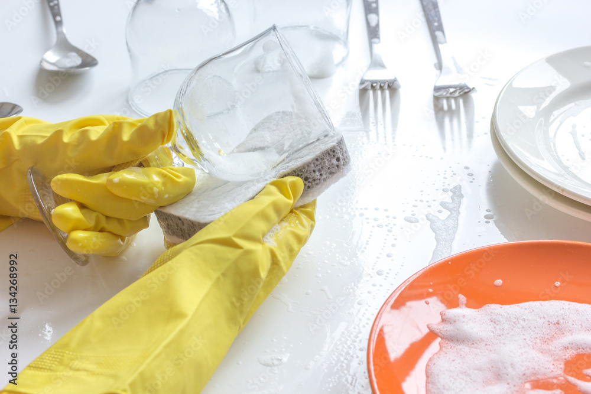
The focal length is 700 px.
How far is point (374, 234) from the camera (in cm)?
49.0
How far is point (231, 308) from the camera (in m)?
0.408
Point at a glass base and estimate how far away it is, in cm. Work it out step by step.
Position in the image: (46, 209)
Endpoints: (30, 168), (78, 264)
Span in the image = √((78 - 30)² + (264 - 168)²) = 107 px
Actual span ≈ 7.0 cm
Distance = focal length × actual span / span in the image = 700 × 7.0 / 107 = 45.8 cm
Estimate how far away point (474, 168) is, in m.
0.543
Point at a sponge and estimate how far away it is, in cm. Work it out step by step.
Position in the image: (232, 194)
Endpoints: (159, 222), (347, 152)
Span in the image = √((347 - 159)² + (222 - 152)²) = 201 px
Actual span ≈ 13.0 cm
Distance = focal length × actual span / span in the image = 700 × 13.0 / 201 = 45.3 cm
